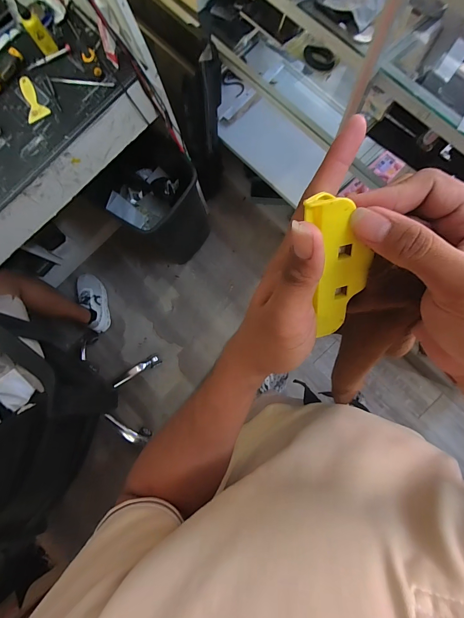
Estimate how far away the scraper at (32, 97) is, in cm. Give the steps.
Edge pixels: (20, 78), (42, 119)
True span across the line of sight ≈ 11.0 cm
Apparent span = sqrt((42 - 20)^2 + (119 - 78)^2) = 47 px
Focal length ≈ 300 px
Depth = focal length * true span / apparent span = 300 * 11.0 / 47 = 70.2 cm
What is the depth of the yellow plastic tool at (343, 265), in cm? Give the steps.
Edge pixels: (320, 192), (334, 332)
True span across the line of sight ≈ 9.2 cm
Apparent span = sqrt((334 - 320)^2 + (332 - 192)^2) = 141 px
Depth = focal length * true span / apparent span = 300 * 9.2 / 141 = 19.6 cm
